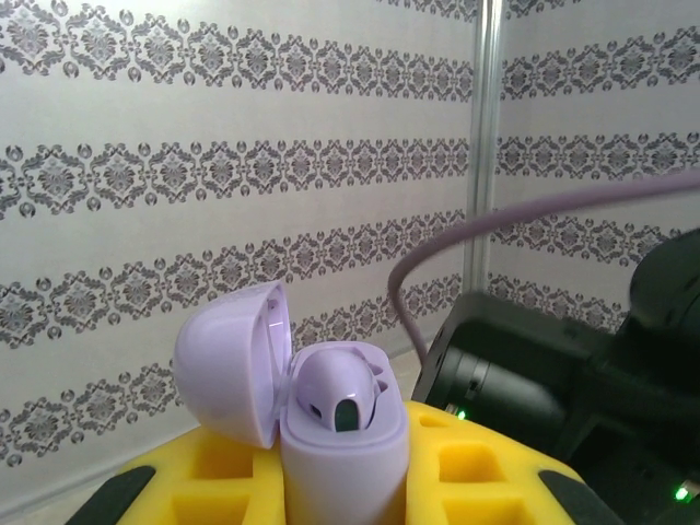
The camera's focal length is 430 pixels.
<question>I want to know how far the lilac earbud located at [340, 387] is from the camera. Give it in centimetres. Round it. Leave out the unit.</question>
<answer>6</answer>
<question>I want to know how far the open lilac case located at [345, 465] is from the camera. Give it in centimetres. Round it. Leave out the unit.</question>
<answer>6</answer>
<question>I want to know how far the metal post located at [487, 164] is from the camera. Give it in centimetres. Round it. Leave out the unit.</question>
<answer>83</answer>
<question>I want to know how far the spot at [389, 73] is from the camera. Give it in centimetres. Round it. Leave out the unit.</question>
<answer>68</answer>
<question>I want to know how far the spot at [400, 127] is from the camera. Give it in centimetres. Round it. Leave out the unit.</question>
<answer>72</answer>
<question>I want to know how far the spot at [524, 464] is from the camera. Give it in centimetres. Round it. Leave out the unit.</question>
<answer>6</answer>
